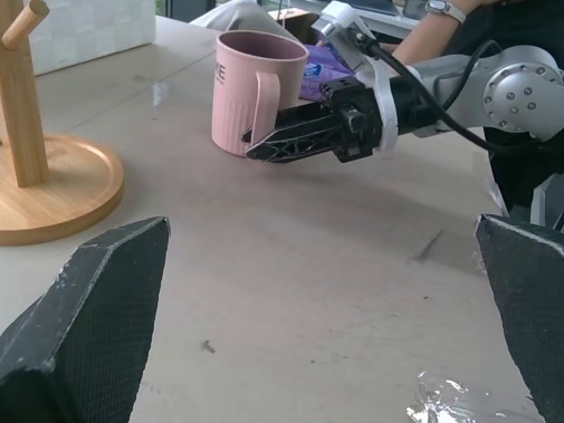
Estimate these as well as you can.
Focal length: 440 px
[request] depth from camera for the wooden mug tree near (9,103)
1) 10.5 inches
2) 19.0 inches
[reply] 1)
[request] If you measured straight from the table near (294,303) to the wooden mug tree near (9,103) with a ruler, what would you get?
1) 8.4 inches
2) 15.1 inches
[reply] 1)
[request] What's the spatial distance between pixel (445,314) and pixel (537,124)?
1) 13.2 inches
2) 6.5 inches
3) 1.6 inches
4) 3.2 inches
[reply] 2)
